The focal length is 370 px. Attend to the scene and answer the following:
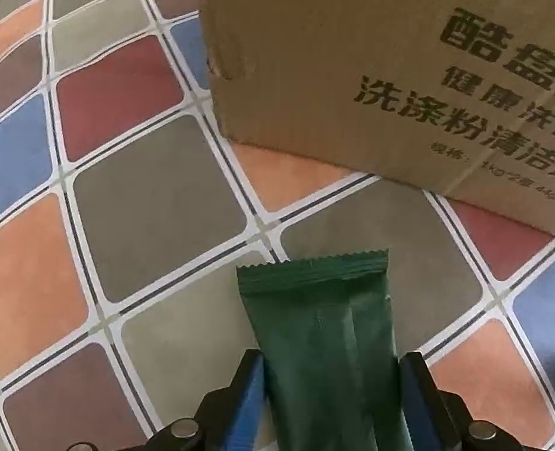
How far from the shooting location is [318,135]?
137 mm

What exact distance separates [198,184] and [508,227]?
5.61 inches

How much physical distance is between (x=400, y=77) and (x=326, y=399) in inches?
3.95

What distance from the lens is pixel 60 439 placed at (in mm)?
114

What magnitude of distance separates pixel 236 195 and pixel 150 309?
2.25 inches

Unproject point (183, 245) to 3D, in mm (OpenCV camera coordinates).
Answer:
(-38, 8, 144)

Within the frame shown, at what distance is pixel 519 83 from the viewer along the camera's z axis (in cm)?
7.9

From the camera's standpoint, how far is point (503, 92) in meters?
0.09

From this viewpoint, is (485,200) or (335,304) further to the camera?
(485,200)

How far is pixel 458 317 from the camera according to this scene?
0.437 feet

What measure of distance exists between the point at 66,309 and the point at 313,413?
0.11m

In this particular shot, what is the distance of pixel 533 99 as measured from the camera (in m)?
0.08

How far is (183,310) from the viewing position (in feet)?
0.44

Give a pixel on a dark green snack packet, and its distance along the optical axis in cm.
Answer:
(334, 370), 10.8 cm

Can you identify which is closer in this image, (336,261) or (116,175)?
(336,261)

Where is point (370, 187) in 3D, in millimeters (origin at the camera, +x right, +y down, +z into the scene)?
(40, -17, 154)

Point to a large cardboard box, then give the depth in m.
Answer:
[457, 28], 0.073 m

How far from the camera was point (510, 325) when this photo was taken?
0.13 meters
